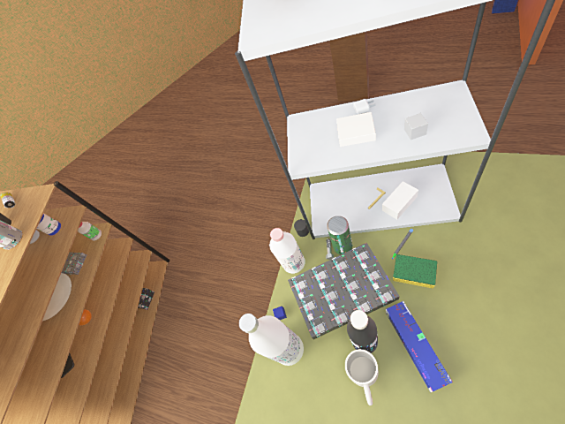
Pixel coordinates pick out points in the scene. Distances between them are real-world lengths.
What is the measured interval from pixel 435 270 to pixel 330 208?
1.074ft

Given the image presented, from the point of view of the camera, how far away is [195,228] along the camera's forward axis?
6.333 feet

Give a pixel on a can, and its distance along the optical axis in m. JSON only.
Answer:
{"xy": [340, 234], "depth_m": 0.799}

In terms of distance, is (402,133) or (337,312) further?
(337,312)

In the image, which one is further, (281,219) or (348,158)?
(281,219)

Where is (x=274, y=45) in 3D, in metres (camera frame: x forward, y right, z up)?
(0.450, -0.011, 0.226)

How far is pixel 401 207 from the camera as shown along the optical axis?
882mm

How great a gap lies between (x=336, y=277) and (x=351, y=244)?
102 millimetres

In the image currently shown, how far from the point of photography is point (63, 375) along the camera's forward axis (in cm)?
132.7

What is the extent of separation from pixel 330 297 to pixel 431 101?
50.7 cm

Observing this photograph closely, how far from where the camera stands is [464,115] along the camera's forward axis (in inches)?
26.19

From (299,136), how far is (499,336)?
2.039 feet

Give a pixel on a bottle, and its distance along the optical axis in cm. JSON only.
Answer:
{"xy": [362, 331], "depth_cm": 62.0}

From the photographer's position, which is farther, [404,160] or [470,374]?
[470,374]

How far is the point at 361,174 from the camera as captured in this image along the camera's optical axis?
102.5 centimetres

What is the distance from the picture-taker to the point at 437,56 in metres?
2.121

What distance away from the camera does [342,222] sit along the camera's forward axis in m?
0.810

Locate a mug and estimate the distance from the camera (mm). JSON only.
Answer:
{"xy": [362, 370], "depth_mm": 755}

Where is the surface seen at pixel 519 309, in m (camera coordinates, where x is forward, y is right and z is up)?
(0.740, 0.530, -0.218)

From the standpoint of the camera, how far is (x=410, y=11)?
1.355ft
